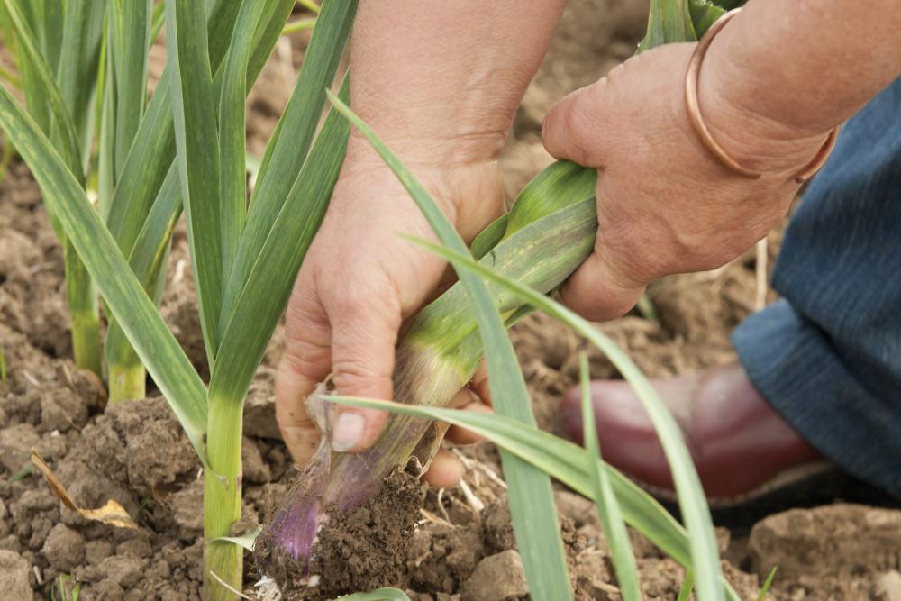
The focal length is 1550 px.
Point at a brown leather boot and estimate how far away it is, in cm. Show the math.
Location: (708, 430)
Edge pixels: (562, 411), (830, 465)
Apparent size = sqrt((830 - 562)^2 + (465 - 411)^2) = 273 px
Actual size ≈ 15.1 cm
Distance = focal length * actual size / apparent size = 1550 * 15.1 / 273 = 85.7 cm
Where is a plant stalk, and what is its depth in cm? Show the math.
Location: (423, 382)
Edge pixels: (260, 569), (587, 198)
Apparent size = sqrt((587 - 260)^2 + (569 - 198)^2) = 495 px
Actual size ≈ 18.0 cm
Distance = focal length * actual size / apparent size = 1550 * 18.0 / 495 = 56.4 cm
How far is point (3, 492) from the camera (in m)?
0.682
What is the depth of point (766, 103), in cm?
53.6
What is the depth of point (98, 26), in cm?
68.6
